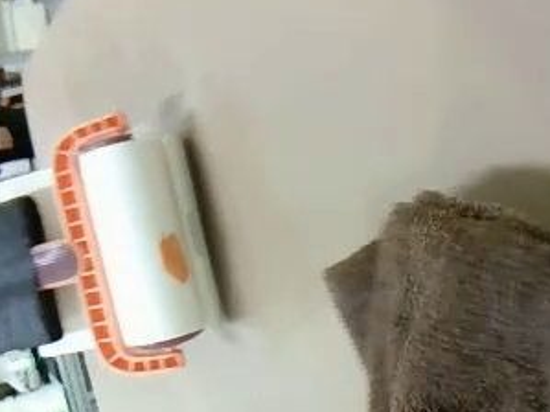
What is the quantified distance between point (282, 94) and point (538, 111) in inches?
4.75

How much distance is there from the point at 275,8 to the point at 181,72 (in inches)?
3.95

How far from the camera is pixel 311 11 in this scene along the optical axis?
23.2 centimetres

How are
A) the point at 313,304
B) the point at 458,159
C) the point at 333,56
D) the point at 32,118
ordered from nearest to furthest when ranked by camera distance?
the point at 458,159 → the point at 333,56 → the point at 313,304 → the point at 32,118

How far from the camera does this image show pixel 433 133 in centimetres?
19.3

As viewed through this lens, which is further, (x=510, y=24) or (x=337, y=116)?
(x=337, y=116)

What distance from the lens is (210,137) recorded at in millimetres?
325

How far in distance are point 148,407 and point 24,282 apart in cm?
26.0

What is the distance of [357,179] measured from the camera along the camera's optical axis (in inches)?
9.08

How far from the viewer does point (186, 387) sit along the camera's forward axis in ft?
1.444

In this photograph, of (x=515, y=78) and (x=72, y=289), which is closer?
(x=515, y=78)

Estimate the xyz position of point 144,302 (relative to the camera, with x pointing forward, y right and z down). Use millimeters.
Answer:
(322, -64, 47)

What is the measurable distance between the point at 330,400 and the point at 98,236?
139 mm

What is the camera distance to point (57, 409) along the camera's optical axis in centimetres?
191.8

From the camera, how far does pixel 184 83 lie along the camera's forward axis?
0.340 meters

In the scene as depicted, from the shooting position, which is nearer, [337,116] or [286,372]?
[337,116]

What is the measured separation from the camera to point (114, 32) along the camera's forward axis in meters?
0.415

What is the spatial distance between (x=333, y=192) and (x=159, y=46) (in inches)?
6.38

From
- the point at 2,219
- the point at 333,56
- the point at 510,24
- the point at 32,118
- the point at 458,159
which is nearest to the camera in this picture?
the point at 510,24

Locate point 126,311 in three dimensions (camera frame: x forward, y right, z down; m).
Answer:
(0.324, -0.074, 0.052)

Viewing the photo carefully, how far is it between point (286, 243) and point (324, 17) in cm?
10.0

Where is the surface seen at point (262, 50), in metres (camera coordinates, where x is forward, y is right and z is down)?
(0.267, -0.005, -0.063)

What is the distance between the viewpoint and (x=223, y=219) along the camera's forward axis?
33.1cm
